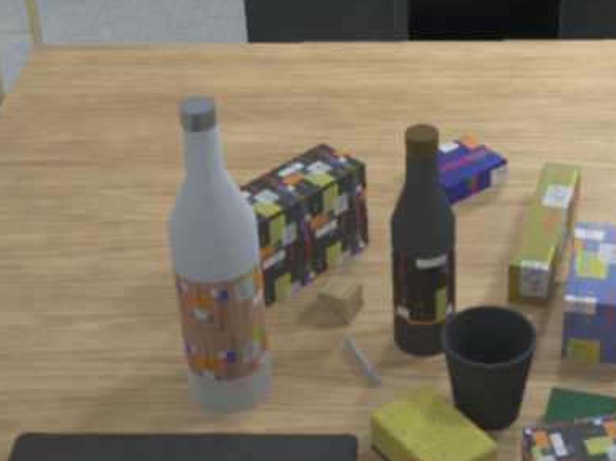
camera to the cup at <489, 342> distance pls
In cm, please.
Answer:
about 117.7 cm
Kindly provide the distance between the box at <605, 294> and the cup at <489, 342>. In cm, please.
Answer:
about 11.8 cm
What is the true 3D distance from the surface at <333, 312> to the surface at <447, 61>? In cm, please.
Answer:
about 55.7 cm
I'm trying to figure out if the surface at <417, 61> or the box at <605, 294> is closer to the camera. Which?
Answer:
the box at <605, 294>
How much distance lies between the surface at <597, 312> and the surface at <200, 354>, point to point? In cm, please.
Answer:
about 36.1 cm
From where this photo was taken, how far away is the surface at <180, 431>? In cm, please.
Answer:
about 118.3 cm
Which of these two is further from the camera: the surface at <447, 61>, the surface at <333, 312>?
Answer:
the surface at <447, 61>
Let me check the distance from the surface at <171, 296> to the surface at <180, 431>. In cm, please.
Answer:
about 19.9 cm
